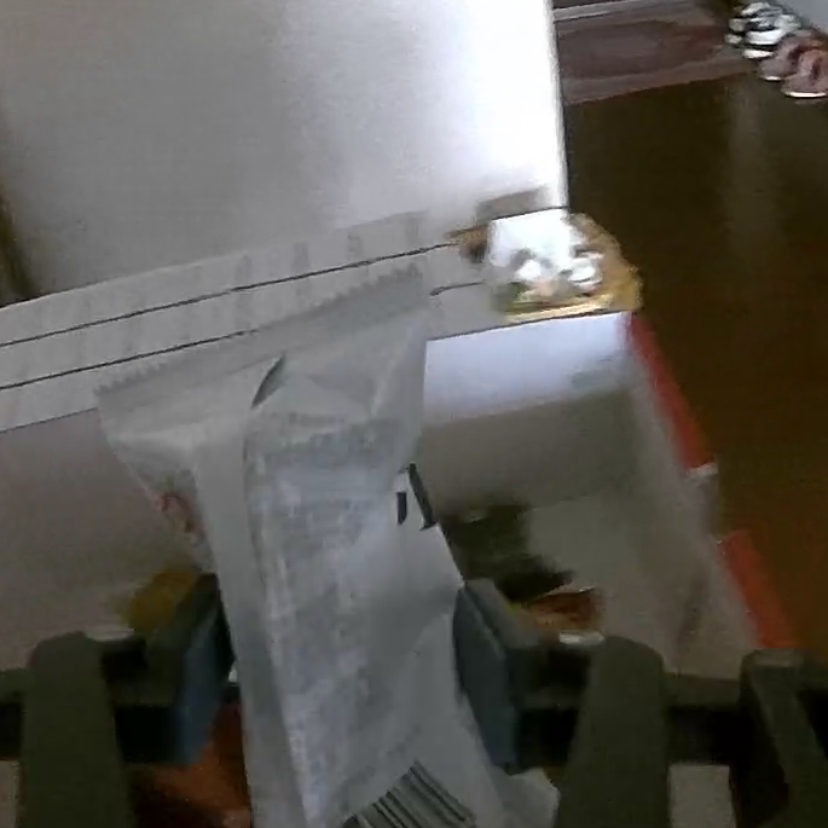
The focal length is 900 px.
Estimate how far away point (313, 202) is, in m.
1.349
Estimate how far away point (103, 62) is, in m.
1.159
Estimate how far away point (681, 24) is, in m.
2.631
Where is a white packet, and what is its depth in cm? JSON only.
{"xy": [276, 440], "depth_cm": 12.1}
